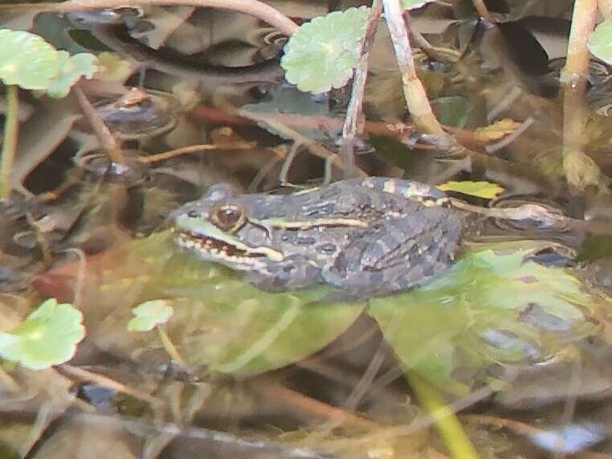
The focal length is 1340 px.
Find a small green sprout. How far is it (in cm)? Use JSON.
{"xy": [154, 321], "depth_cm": 30.4}
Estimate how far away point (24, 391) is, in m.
0.29
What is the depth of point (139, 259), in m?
0.33
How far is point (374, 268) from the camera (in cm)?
32.7
